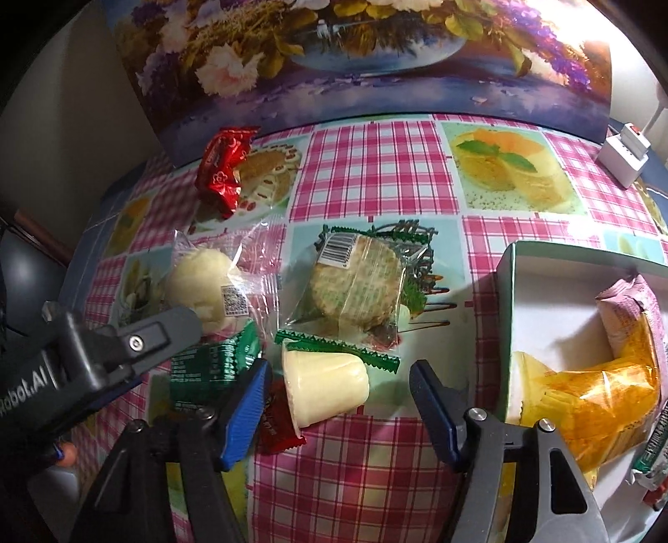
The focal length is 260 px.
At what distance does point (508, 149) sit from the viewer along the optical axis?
6.45 inches

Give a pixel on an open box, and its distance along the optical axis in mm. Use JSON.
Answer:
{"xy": [512, 293], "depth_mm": 99}

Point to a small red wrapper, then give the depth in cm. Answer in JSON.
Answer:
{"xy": [278, 422], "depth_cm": 12.3}

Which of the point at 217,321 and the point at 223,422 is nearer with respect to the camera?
the point at 223,422

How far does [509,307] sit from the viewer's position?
0.100 metres

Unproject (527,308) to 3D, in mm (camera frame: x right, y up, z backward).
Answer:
(109, -8, -119)

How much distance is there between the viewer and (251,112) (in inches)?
8.95

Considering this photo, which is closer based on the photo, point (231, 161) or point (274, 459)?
point (274, 459)

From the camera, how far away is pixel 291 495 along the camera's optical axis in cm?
11.6

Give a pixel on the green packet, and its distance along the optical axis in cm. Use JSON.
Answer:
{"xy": [213, 366], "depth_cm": 12.0}

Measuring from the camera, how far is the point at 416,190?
0.169 m

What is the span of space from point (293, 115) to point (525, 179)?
0.783 ft

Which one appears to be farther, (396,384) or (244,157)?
(244,157)

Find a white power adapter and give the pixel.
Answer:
(624,157)

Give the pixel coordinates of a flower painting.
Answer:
(355,63)

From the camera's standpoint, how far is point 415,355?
0.131 meters

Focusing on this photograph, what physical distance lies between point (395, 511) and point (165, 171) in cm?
49.7

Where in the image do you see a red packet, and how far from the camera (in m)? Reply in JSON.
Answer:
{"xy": [223, 171], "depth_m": 0.184}

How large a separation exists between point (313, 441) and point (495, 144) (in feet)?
0.882

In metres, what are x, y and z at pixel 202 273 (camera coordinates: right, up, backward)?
(-0.084, 0.012, -0.143)

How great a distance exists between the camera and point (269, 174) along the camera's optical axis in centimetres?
21.8

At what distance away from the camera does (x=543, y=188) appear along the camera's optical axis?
14.3 cm

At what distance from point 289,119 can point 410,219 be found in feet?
0.625
